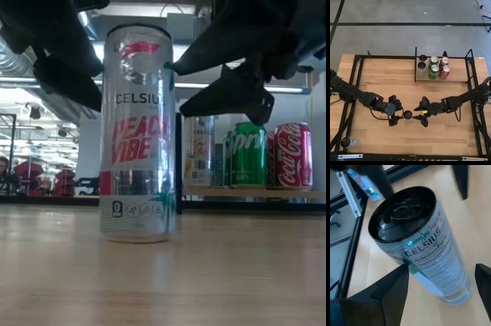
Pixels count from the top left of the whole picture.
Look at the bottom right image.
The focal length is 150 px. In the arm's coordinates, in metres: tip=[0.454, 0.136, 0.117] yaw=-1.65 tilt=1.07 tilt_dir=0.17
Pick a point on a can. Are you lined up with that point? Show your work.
Can: pixel (420, 250)
Going straight down, the gripper lands at: (472, 308)
Error right in the picture: about -0.006 m
Error up in the picture: about 0.005 m
Picture right, in the arm's axes = (cos(yaw), sin(yaw)) = (cos(-1.65), sin(-1.65)) = (-0.079, -0.997)
Picture up, in the arm's axes = (-sin(yaw), cos(yaw)) = (0.997, -0.079)
Move = error right * picture right + error up * picture up = -0.006 * (-0.079, -0.997) + 0.005 * (0.997, -0.079) = (0.005, 0.006) m
Target = tip + move = (0.454, 0.136) + (0.005, 0.006) = (0.459, 0.142) m
Length of the move = sqrt(0.005^2 + 0.006^2) = 0.008 m
Lined up (within 0.02 m)? 0.008 < 0.02, so yes
